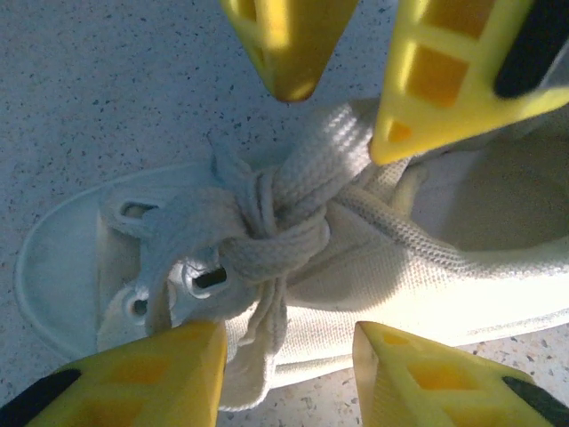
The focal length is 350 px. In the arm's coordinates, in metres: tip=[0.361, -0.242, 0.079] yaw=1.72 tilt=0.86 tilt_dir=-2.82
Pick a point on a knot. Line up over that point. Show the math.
Knot: at (267, 233)
Going straight down, the gripper lands at: (295, 340)
Error right in the picture ≈ 0.000 m
Error up in the picture ≈ 0.021 m
Picture right, in the arm's axes = (cos(yaw), sin(yaw)) = (cos(1.72), sin(1.72)) = (-0.149, 0.989)
Picture up, in the arm's axes = (-sin(yaw), cos(yaw)) = (-0.989, -0.149)
Move = error right × picture right + error up × picture up = 0.000 × (-0.149, 0.989) + 0.021 × (-0.989, -0.149) = (-0.021, -0.003) m
New position = tip + move = (0.361, -0.242) + (-0.021, -0.003) = (0.340, -0.245) m
Length of the move = √((-0.021)² + (-0.003)²) = 0.021 m
Lined up already (within 0.02 m)? 0.021 ≥ 0.02, so no
